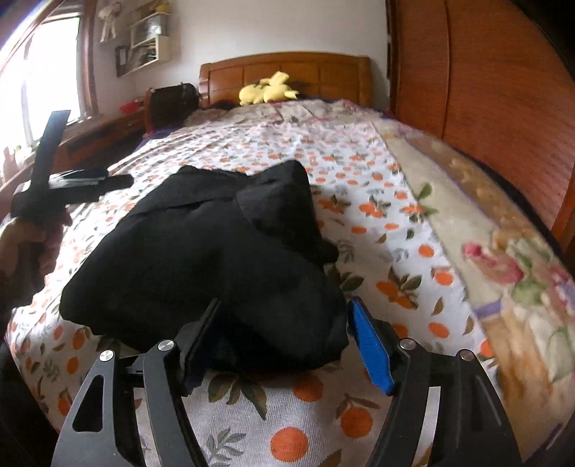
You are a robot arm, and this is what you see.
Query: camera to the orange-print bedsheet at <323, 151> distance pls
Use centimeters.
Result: About 56.5 cm.
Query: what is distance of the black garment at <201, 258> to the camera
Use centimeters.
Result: About 14.6 cm.
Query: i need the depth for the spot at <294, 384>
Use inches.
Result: About 4.5 in.
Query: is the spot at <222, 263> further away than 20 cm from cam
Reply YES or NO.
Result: NO.
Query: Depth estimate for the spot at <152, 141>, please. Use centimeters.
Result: About 101.5 cm.
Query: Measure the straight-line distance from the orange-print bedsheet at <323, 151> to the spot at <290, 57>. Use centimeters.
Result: About 151.4 cm.
